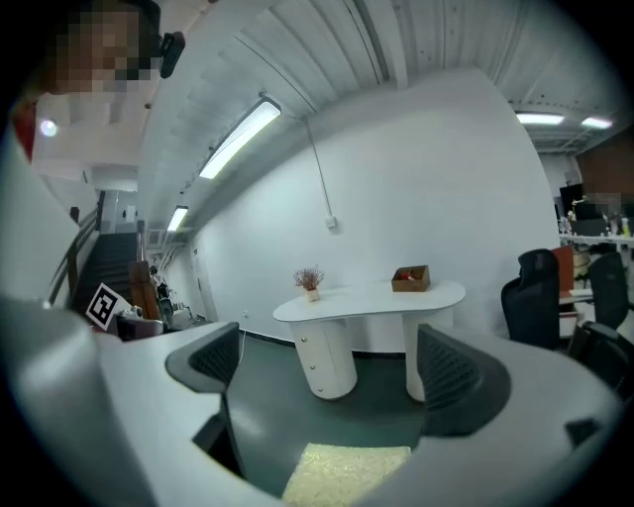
<question>Who's closer to the camera, point x=414, y=342 or point x=392, y=333?
a) point x=414, y=342
b) point x=392, y=333</question>
<answer>a</answer>
<question>Who's closer to the camera, point x=228, y=212 or point x=306, y=192?
a) point x=228, y=212
b) point x=306, y=192</question>
<answer>b</answer>
<question>distance camera point x=390, y=269
a) 10.6 cm
b) 110.6 cm
c) 23.1 cm
d) 50.6 cm</question>
<answer>b</answer>
<question>Depth to point x=359, y=128, please.
a) 111.2 cm
b) 65.5 cm</question>
<answer>a</answer>
